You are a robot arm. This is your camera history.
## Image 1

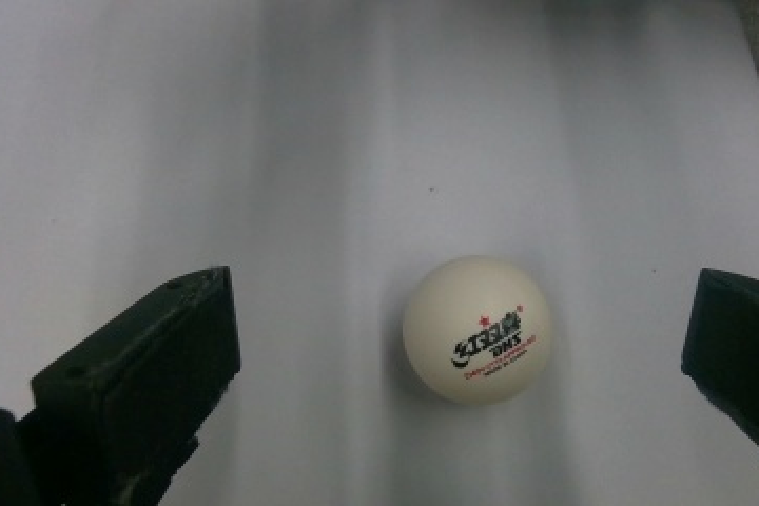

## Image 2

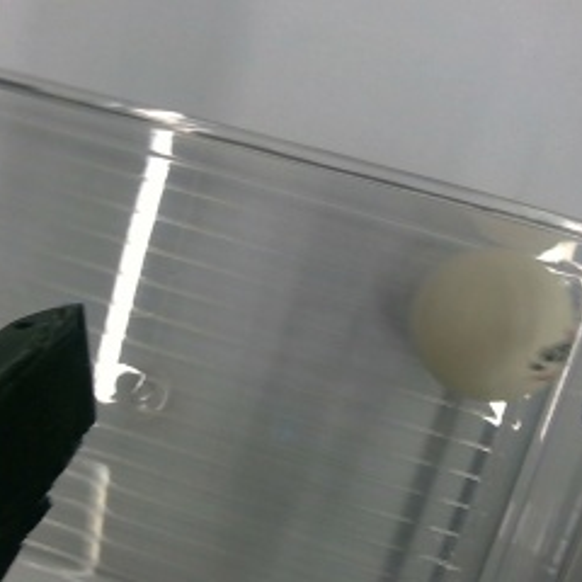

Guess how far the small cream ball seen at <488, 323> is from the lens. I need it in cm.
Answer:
15
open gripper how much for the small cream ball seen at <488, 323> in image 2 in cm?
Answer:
5
